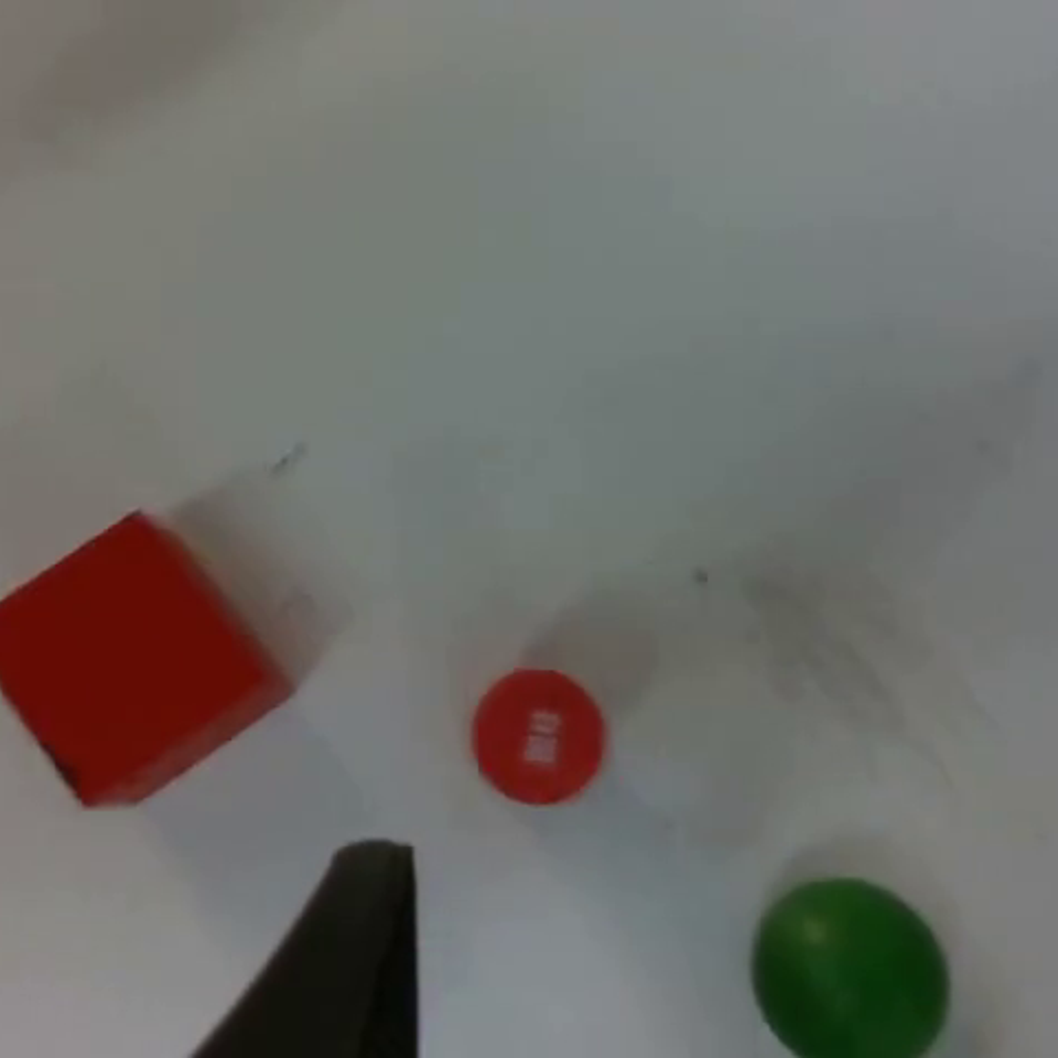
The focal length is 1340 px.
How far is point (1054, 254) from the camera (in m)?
0.37
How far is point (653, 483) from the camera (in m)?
0.36
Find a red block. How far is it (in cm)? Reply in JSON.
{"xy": [128, 666], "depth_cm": 29.9}
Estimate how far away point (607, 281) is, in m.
0.37
